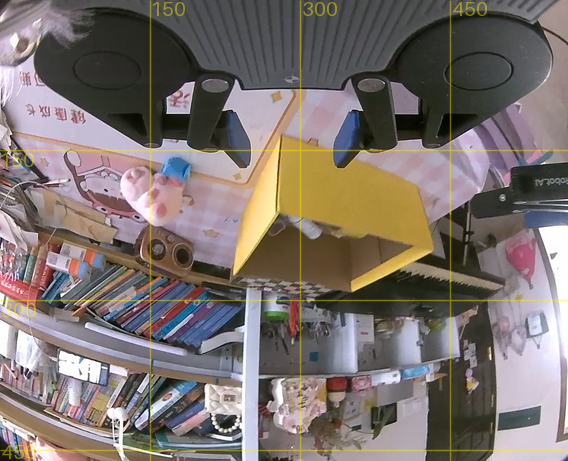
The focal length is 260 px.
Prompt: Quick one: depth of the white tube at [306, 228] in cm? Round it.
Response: 46 cm.

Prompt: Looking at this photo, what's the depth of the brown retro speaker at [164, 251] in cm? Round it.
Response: 52 cm.

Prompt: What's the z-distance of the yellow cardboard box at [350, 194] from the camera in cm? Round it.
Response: 32 cm.

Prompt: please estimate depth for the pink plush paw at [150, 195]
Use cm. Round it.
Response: 34 cm.

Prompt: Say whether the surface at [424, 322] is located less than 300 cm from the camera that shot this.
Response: Yes.

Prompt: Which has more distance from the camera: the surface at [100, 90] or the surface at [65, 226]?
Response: The surface at [65, 226].

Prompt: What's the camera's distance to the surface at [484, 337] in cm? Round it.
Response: 175 cm.

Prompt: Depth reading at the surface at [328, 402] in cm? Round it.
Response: 76 cm.

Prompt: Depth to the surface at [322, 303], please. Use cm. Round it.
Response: 83 cm.

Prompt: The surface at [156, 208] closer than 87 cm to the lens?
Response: Yes.

